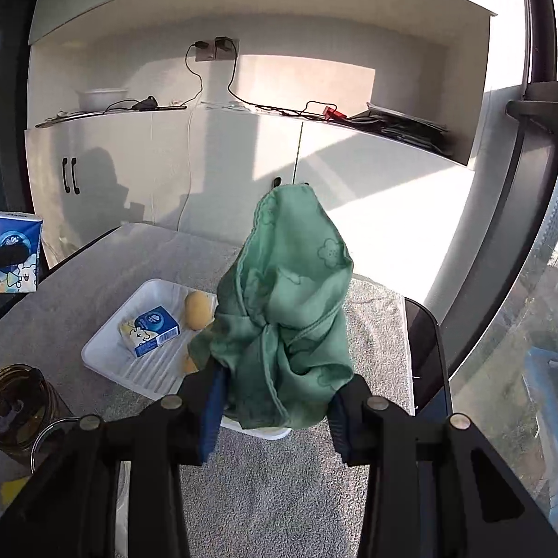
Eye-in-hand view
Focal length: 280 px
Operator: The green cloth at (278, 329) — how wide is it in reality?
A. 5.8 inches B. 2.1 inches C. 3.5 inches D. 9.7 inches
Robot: B.
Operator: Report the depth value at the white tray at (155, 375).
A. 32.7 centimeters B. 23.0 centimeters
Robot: A.
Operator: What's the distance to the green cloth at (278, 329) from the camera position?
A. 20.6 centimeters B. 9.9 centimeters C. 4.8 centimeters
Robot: B.
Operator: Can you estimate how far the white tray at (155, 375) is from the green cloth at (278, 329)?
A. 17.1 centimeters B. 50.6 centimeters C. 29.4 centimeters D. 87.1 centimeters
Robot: C.
